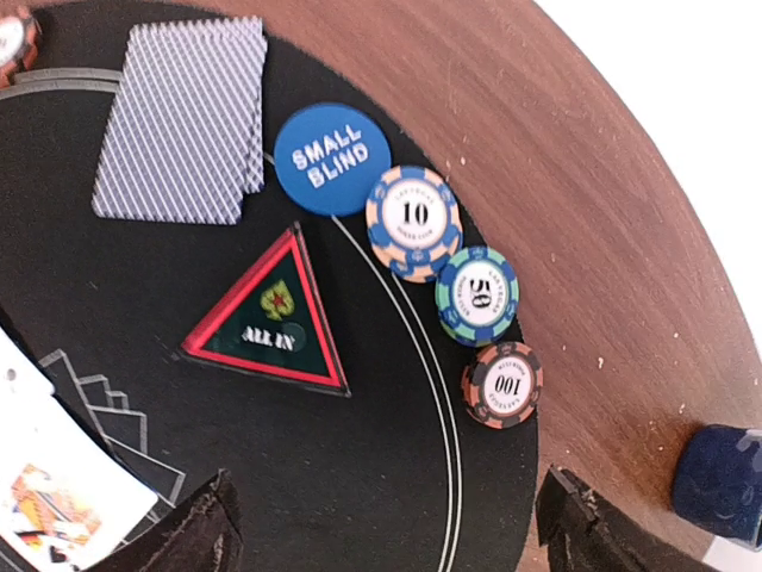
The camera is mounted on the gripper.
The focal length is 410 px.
How far is it, along the gripper's heading, from the fingertips to the blue button? Measure in millimeters.
=> 104 mm
Does reaching the blue button mean moving the hand left or right?
=> Left
How much farther forward along the tool axis is the red triangle marker than the fingertips? Measure in millimeters.
=> 67 mm
My fingers vs the red triangle marker: how far apart, left to right? Measure in millimeters.
=> 47 mm left
